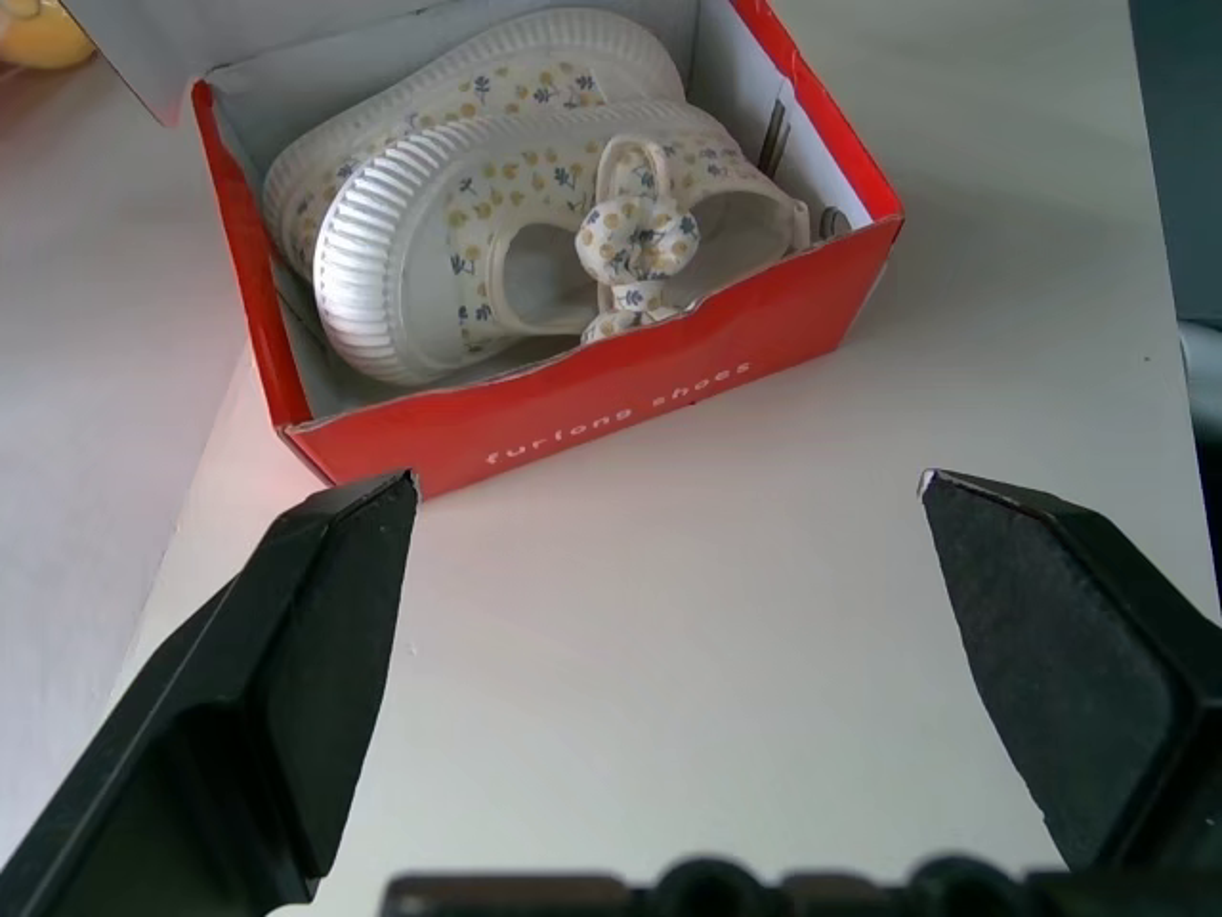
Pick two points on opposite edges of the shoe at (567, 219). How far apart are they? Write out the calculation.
Actual size ≈ 14.2 cm
Opposite edges: (316, 286), (756, 170)
Size in the image = √((756 - 316)² + (286 - 170)²) = 455 px
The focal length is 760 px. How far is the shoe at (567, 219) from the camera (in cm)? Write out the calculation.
Depth = focal length · actual size / size in the image = 760 · 14.2 / 455 = 23.7 cm
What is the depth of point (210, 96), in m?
0.236
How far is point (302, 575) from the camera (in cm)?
6.8
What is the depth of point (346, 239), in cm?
20.6
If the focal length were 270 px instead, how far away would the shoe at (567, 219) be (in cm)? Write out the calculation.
Depth = focal length · actual size / size in the image = 270 · 14.2 / 455 = 8.4 cm
